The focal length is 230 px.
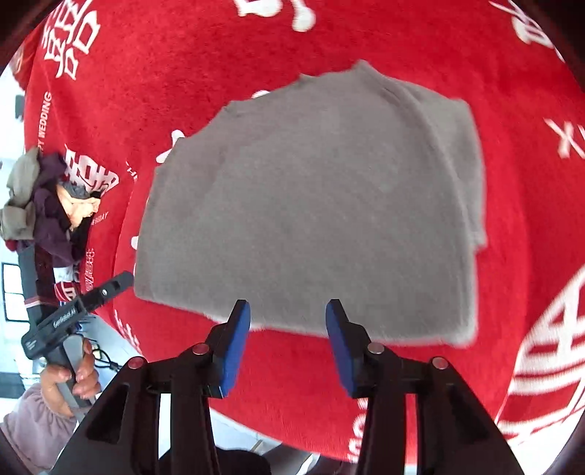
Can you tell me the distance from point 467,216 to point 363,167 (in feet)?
0.306

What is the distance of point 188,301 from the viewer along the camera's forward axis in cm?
22.8

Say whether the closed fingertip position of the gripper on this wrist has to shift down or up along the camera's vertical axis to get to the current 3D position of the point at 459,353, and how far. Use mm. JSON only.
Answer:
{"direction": "down", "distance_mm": 43}

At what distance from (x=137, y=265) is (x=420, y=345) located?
1.243 feet

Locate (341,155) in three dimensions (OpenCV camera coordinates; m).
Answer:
(0.049, -0.081, 0.183)

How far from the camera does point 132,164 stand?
0.463 metres

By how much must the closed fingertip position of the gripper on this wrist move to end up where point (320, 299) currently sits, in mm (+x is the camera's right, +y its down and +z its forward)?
(24, 2, 34)

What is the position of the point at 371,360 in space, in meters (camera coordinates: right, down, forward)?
(0.031, 0.040, 0.070)

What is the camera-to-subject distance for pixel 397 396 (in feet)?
0.166

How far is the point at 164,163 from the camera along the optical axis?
31.9cm

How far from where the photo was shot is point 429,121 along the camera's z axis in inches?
5.81

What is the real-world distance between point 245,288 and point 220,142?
0.201 m

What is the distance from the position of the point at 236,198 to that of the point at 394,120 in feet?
0.582

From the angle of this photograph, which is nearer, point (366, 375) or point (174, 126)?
point (366, 375)

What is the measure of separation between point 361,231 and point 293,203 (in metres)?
0.065

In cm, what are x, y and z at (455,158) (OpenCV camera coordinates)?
(13.7, -7.3, 13.3)

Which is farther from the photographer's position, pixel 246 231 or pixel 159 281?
pixel 159 281

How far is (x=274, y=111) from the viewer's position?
0.242 metres

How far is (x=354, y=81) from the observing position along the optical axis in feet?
0.623

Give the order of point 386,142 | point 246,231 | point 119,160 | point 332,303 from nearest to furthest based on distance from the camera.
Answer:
point 332,303 → point 386,142 → point 246,231 → point 119,160

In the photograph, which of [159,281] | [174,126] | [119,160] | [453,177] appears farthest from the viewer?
[119,160]

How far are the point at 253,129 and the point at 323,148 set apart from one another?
109 mm

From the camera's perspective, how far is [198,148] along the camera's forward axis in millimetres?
292

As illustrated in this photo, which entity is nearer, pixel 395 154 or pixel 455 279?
pixel 455 279

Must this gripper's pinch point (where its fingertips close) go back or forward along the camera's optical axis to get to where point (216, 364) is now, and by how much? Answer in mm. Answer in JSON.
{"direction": "back", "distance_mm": 58}

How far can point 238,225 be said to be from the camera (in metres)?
0.219

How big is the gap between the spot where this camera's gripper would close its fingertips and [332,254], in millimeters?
60
